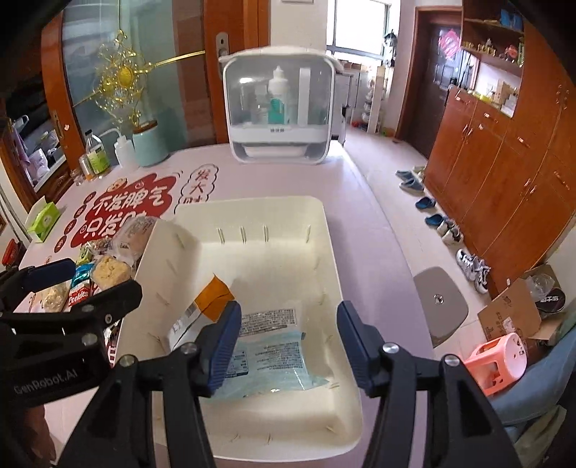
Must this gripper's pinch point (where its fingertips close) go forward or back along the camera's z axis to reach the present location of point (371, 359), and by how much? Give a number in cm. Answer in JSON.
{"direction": "back", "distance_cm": 5.6}

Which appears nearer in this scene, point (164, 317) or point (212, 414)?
point (212, 414)

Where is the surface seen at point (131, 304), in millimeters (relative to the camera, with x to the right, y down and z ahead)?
(-92, 33, 102)

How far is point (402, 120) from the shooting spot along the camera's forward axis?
2.325m

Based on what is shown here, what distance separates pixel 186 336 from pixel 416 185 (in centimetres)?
205.9

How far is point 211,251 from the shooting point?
1.158 feet

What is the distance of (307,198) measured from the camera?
309 mm

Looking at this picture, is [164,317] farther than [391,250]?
No

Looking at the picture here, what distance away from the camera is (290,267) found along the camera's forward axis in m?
0.335

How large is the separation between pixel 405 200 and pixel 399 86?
71.46 inches

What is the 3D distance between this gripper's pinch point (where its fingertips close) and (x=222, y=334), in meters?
0.049

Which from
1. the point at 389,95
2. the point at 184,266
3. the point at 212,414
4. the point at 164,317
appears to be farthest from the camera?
the point at 389,95

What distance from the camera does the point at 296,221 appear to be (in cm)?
33.8

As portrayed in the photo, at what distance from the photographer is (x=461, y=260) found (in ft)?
3.887

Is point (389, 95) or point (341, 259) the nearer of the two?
point (341, 259)

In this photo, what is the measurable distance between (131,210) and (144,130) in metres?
0.267

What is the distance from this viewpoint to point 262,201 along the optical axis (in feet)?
1.013

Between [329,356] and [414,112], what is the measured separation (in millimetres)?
3217

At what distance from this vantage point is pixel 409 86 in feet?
6.314

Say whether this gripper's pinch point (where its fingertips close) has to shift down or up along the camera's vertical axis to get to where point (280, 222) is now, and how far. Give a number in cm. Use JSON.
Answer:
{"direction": "up", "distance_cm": 7.5}

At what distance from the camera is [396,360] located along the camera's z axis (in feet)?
0.224

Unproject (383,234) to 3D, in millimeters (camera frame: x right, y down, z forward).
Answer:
(176, -25, 383)

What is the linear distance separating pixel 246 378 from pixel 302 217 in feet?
0.772

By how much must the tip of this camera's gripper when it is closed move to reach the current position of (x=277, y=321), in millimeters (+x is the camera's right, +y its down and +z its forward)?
(-13, 44, 103)

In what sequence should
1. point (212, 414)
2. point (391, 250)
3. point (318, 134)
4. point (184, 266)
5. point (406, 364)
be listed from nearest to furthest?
point (406, 364)
point (212, 414)
point (184, 266)
point (391, 250)
point (318, 134)

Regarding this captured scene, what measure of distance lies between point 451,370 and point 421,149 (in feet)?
10.038

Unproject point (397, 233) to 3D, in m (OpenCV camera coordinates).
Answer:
(0.740, -0.097, 1.371)
